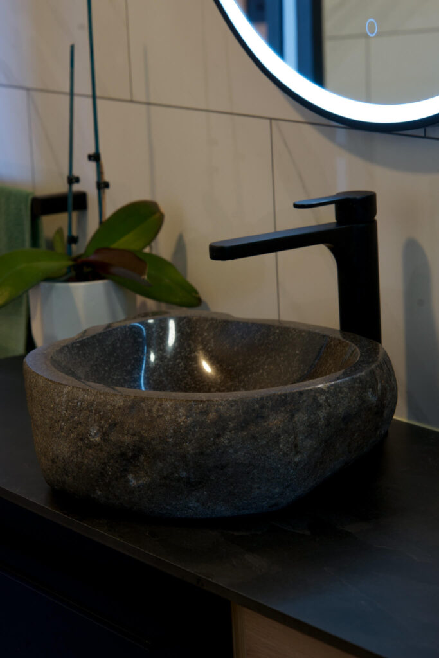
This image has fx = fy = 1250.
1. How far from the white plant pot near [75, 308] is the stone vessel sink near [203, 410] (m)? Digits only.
0.50
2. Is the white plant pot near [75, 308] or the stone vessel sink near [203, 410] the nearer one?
stone vessel sink
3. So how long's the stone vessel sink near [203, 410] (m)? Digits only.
0.37
